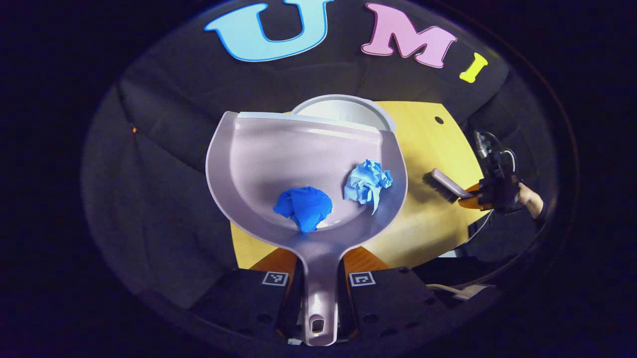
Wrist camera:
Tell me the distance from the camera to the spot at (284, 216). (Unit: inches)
I'd estimate 5.5 inches.

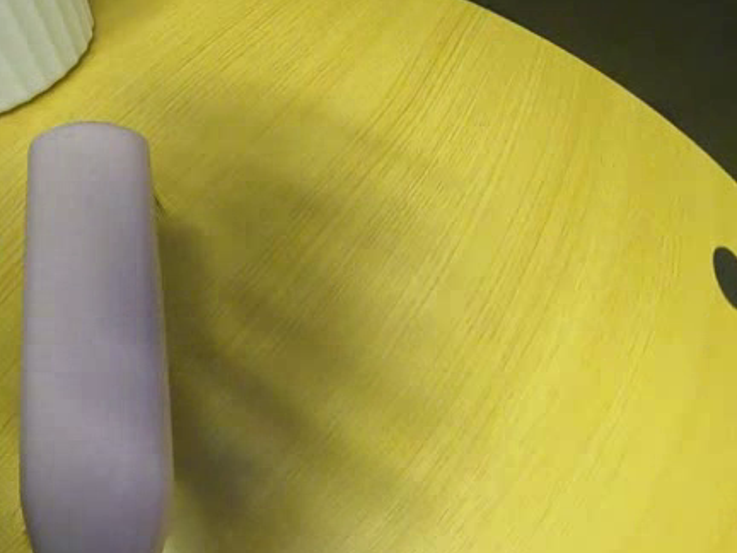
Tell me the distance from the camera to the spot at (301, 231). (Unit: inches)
I'd estimate 8.5 inches.

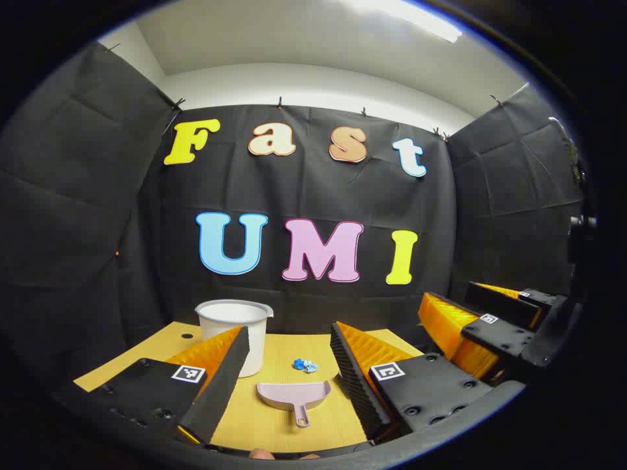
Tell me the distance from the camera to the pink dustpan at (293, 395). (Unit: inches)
I'd estimate 14.9 inches.

